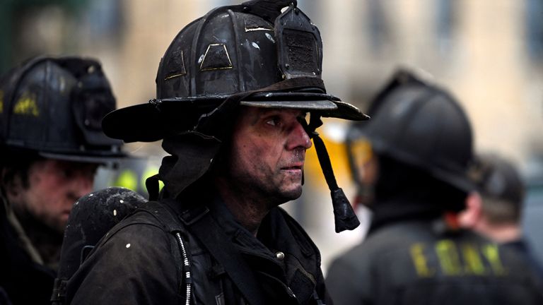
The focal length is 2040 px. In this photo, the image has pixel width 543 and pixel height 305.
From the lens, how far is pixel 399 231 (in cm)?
1176

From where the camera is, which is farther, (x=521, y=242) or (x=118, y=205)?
(x=521, y=242)

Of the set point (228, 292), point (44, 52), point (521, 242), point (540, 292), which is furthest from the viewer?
point (44, 52)

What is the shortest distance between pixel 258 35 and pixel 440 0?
171ft

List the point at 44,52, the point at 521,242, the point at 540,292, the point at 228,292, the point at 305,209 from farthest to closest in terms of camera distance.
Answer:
the point at 305,209 > the point at 44,52 > the point at 521,242 > the point at 540,292 > the point at 228,292

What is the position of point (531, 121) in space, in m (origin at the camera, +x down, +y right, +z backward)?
(-0.91, 7.65, -59.94)

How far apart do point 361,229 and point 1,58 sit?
53.5 ft

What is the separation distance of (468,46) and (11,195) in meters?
49.6

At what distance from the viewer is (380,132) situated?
1301cm

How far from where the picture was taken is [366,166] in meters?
13.1

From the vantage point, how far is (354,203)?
13195 mm

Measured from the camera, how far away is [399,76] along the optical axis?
1366cm

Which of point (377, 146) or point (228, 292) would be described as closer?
point (228, 292)

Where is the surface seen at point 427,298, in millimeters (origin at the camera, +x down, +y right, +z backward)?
(798, 852, -11125)

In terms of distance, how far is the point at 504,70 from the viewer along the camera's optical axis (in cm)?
5950

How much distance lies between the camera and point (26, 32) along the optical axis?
3847 cm

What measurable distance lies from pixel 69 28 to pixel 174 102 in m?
34.6

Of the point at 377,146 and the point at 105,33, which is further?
the point at 105,33

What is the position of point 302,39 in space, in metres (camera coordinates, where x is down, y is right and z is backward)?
(-0.40, 0.11, -7.24)

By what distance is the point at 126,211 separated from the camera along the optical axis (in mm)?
7527

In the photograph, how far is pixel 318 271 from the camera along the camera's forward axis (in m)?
7.59

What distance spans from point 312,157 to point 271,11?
11629 mm

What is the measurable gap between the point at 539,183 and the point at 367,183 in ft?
24.1
